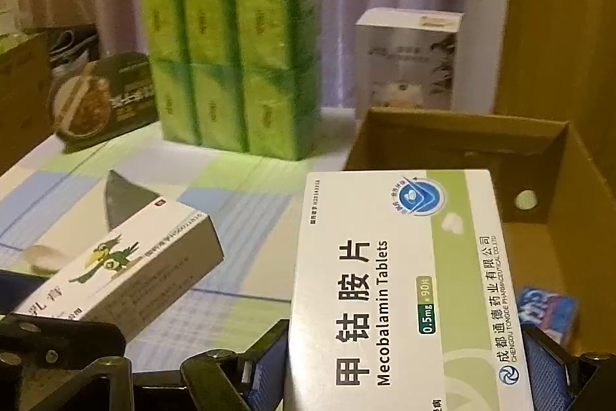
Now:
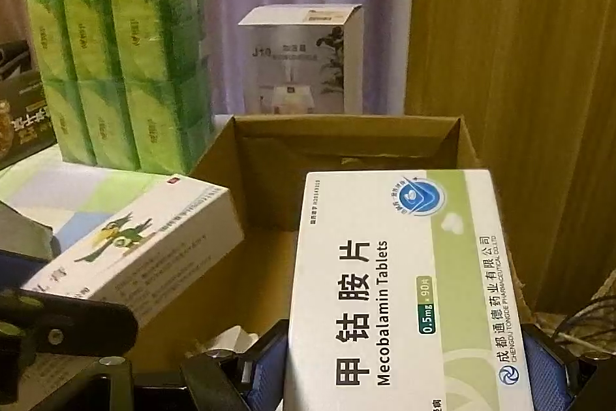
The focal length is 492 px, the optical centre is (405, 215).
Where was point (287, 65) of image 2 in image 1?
[400, 65]
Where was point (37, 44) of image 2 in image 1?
[145, 26]
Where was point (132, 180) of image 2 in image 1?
[241, 161]
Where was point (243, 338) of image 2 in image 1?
hidden
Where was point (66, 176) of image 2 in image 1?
[170, 153]
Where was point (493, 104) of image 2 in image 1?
[572, 113]
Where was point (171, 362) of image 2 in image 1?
hidden
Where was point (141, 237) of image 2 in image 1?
moved
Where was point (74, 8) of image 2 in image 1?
out of view
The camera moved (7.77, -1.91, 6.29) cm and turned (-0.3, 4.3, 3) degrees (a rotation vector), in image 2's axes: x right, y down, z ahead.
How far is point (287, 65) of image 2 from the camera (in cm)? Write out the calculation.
Same point in image 1: (400, 65)
Lens distortion: too large to triangulate
Depth ≈ 55.3 cm
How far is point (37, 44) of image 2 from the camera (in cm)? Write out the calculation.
Same point in image 1: (145, 26)
Lens distortion: too large to triangulate
Depth ≈ 49.4 cm
